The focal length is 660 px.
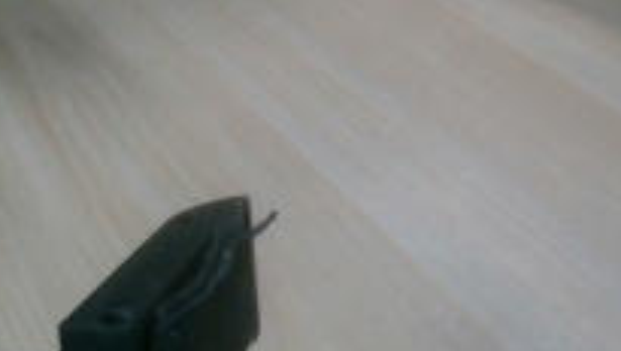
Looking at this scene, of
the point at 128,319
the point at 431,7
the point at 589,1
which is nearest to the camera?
the point at 128,319

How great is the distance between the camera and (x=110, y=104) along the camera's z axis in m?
0.27

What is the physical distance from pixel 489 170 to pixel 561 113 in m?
0.03

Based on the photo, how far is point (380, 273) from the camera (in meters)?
0.19

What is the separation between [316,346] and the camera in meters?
0.18

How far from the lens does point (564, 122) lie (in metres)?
0.20

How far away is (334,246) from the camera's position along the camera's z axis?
0.20 meters

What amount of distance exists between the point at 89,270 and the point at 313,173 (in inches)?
3.06

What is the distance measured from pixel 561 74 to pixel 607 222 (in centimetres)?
6.0

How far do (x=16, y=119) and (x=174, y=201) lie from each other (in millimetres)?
92

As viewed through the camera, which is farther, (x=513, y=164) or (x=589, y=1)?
(x=589, y=1)

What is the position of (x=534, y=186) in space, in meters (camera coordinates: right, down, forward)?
(0.067, 0.003, 0.190)

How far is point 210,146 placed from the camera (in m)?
0.24

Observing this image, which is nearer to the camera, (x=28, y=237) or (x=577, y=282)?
(x=577, y=282)

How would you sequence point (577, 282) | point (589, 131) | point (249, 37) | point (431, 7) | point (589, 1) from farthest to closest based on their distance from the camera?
point (249, 37)
point (431, 7)
point (589, 1)
point (589, 131)
point (577, 282)

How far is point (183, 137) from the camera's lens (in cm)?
24.9

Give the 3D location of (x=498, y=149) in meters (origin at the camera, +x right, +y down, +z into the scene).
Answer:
(0.060, -0.008, 0.203)

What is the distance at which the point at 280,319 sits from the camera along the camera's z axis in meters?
0.19

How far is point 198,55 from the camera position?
274 mm

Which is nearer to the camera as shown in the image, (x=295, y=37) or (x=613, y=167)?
(x=613, y=167)

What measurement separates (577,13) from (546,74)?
3.1 cm

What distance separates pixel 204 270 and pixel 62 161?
194mm

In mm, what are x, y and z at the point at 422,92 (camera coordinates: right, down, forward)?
(39, -29, 227)
